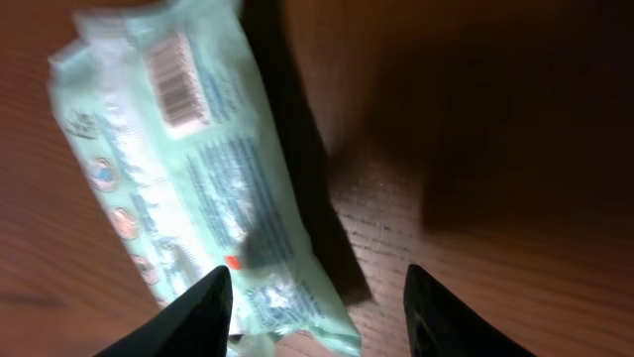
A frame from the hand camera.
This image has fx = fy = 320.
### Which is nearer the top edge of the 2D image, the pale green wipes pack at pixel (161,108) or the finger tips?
The pale green wipes pack at pixel (161,108).

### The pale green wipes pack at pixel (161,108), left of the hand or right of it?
Left.

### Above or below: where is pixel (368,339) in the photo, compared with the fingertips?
Below.

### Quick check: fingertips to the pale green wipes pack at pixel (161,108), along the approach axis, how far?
27 mm.

